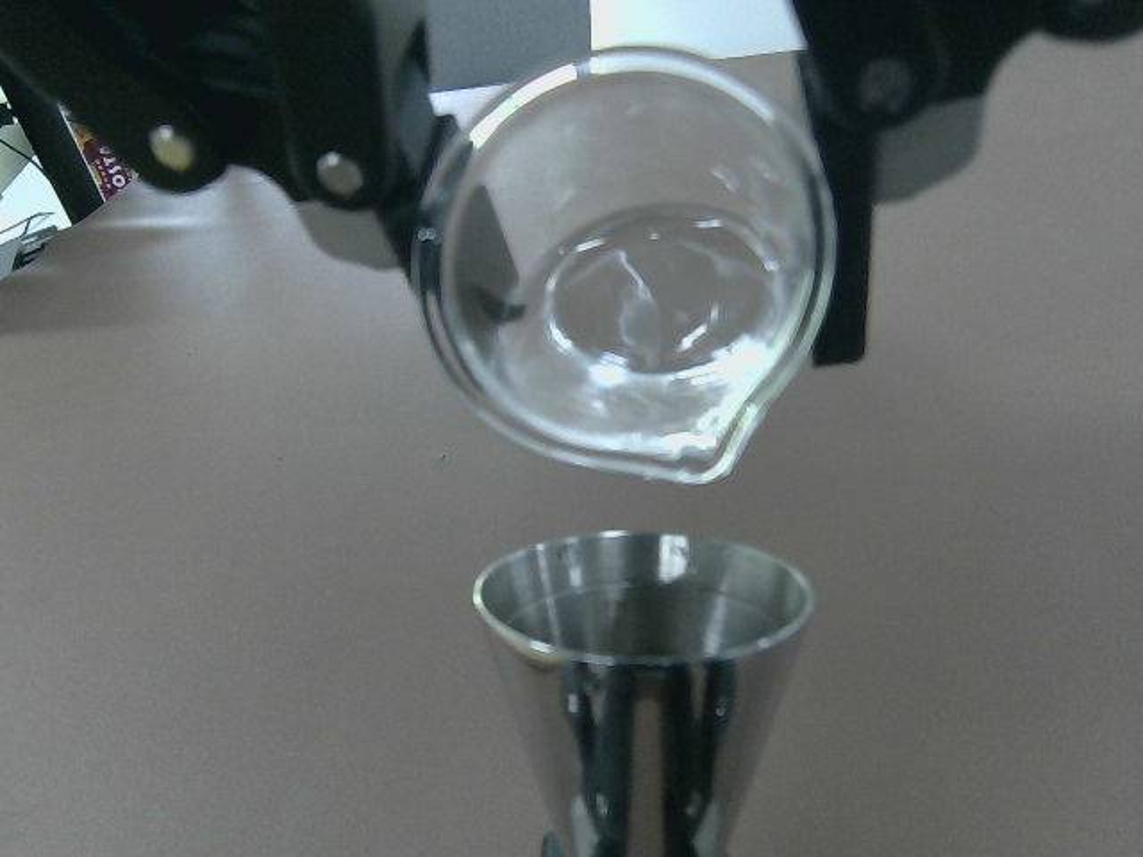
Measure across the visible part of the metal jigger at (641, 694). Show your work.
Physical span ≈ 3.9 cm
Edge pixels: (509, 694), (781, 694)
Span in pixels = 781 - 509 = 272 px
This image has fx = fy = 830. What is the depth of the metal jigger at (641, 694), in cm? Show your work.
Depth = focal length · physical span / span in pixels = 830 · 3.9 / 272 = 11.9 cm
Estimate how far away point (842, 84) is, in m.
0.091
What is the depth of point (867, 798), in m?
0.275
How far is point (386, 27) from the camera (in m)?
0.094
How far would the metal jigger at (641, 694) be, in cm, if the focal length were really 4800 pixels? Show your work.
Depth = focal length · physical span / span in pixels = 4800 · 3.9 / 272 = 68.8 cm
